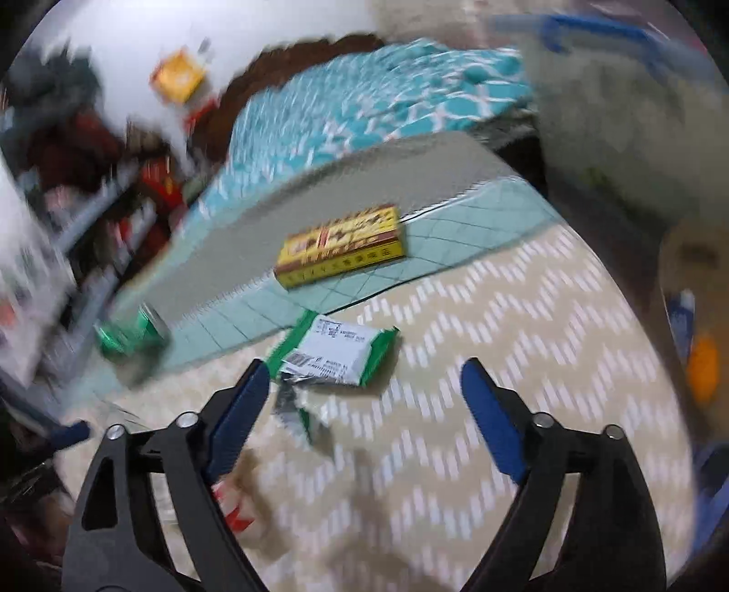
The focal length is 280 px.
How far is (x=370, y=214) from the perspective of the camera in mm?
260

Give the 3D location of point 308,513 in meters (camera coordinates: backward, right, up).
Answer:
(-0.130, -0.034, -0.134)

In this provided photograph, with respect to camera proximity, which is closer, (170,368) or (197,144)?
(170,368)

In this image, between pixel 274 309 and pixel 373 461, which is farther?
pixel 274 309

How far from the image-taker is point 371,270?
9.64 inches

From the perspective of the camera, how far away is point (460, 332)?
17.2cm

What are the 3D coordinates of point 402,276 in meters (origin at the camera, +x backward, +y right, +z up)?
(-0.225, 0.030, 0.014)

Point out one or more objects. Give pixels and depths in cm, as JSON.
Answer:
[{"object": "green-and-white wrapper", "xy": [337, 346], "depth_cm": 19.4}, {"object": "yellow box", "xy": [342, 246], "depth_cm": 24.5}]

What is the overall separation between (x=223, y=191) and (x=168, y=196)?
53.29 inches

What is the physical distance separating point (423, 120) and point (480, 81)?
0.287 m

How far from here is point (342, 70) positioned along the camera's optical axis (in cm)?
149.7

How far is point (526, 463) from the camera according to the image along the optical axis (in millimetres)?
54

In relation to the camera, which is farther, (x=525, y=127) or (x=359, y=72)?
(x=359, y=72)

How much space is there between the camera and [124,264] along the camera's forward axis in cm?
120.4

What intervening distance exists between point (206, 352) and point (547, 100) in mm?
581

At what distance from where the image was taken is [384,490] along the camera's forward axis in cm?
12.8

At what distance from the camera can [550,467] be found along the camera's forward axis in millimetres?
49

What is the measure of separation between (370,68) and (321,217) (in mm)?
1801
